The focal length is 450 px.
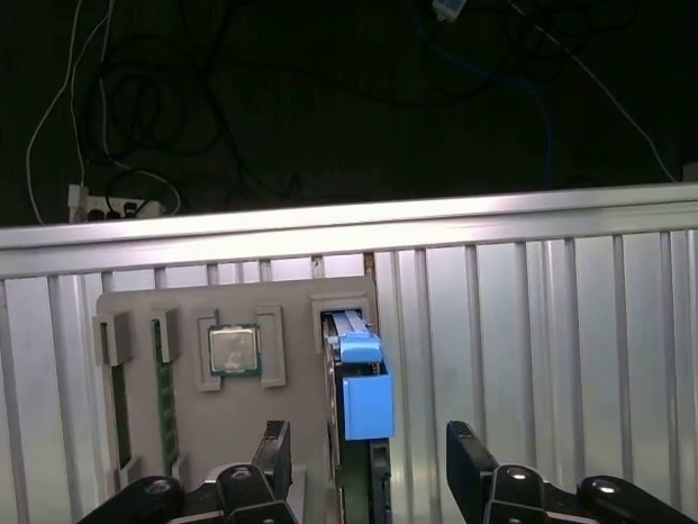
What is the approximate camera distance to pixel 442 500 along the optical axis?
1.154 feet

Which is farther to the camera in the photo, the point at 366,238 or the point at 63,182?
the point at 63,182

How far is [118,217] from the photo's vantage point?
112.9 centimetres

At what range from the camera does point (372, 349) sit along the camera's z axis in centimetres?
18.0

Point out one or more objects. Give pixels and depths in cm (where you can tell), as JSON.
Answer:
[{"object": "processor chip", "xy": [234, 350], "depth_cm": 31.9}, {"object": "disk", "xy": [350, 326]}, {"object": "grey tray", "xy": [153, 297], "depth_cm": 32.7}]

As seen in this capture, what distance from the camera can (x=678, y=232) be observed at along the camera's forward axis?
355mm

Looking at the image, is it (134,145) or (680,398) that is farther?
(134,145)

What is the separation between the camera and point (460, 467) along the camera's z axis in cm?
12.7

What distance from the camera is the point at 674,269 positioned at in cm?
35.7

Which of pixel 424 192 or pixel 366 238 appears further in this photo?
pixel 424 192

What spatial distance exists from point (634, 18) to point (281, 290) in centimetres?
137.8

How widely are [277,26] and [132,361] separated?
1.074m

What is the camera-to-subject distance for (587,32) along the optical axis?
1.195 m

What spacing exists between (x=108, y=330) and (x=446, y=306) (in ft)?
0.810

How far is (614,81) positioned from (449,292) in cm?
119.3

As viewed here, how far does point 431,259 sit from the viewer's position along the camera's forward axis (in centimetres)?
34.5

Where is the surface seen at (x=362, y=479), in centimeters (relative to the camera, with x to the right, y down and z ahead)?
(0.6, 9.3, 18.9)

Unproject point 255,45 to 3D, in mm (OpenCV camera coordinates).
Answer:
(-243, -563, 1151)
